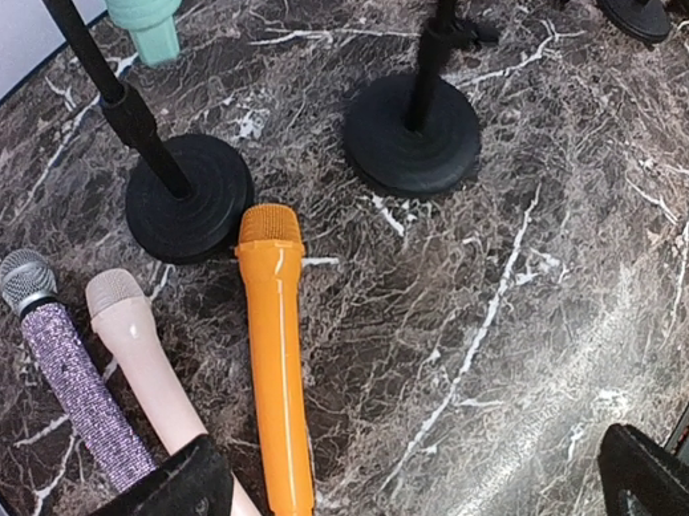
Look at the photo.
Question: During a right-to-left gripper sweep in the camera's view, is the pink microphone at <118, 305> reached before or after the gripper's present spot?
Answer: after

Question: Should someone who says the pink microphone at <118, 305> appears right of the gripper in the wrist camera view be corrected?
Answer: yes

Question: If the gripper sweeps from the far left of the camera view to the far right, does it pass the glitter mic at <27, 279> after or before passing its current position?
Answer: before

